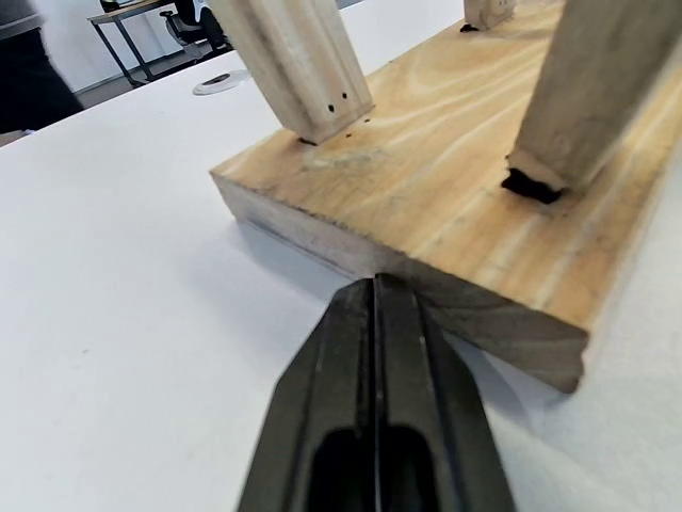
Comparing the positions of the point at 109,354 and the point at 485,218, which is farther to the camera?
the point at 109,354

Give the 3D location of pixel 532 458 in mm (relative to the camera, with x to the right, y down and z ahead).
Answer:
(39, 43, 74)

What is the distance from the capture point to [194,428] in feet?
0.301

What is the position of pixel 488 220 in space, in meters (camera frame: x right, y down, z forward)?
(0.033, -0.013, 0.082)

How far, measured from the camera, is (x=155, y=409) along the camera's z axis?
0.098m

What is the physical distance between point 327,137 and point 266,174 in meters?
0.032

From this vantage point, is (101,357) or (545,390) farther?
(101,357)

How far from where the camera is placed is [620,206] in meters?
0.077

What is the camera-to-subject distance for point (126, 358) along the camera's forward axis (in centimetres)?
11.2

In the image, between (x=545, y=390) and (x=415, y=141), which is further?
(x=415, y=141)

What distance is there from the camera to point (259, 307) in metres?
0.118

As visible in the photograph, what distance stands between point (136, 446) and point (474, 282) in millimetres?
102

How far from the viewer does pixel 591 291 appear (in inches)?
2.55

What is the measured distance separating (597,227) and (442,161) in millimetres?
49

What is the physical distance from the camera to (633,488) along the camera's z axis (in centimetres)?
6.6

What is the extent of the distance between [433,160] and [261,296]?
0.078m

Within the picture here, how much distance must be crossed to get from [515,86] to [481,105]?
1.9 centimetres

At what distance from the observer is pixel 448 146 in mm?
112

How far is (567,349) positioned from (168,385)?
111 millimetres

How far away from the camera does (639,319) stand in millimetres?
89

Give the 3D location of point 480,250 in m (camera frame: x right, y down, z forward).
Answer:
(0.028, -0.005, 0.077)
